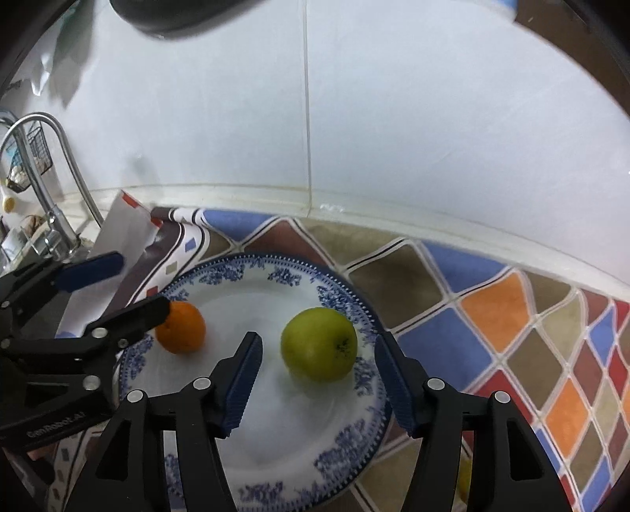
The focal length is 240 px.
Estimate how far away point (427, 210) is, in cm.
19.4
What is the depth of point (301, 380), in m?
0.157
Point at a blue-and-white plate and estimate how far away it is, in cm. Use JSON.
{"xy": [302, 441], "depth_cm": 12.6}
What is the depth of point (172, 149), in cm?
20.8
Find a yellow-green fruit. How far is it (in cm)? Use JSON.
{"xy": [318, 342], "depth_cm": 13.4}
